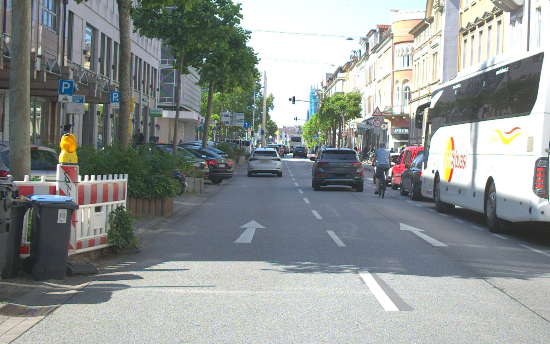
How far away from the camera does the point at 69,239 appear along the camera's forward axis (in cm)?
1116

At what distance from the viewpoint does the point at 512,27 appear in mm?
53183

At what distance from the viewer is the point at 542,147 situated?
54.1 feet

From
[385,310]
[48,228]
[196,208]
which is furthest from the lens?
[196,208]

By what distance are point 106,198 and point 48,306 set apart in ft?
11.6

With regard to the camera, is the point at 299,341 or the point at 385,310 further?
the point at 385,310

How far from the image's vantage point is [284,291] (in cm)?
1051

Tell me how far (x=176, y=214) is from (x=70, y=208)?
10.4 m

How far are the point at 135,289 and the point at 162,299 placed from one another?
84cm

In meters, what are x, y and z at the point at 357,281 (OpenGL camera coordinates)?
(0.97, -1.29, -11.32)

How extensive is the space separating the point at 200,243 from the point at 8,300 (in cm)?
615

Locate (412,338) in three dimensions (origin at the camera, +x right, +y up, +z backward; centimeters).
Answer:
(113, -137, -801)

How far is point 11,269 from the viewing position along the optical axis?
32.6 feet

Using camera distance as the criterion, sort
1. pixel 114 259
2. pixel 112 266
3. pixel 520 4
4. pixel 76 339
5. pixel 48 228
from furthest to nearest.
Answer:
pixel 520 4 → pixel 114 259 → pixel 112 266 → pixel 48 228 → pixel 76 339

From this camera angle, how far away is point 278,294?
10.2m

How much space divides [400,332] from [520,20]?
45.8 meters

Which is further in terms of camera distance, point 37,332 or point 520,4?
point 520,4

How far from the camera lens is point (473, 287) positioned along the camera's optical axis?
35.9 feet

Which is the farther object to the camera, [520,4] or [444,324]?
[520,4]

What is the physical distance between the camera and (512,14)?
176 ft

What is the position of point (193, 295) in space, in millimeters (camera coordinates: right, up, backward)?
(-818, -1299, -10075)

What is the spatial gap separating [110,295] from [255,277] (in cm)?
201

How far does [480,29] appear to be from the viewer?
62499 mm
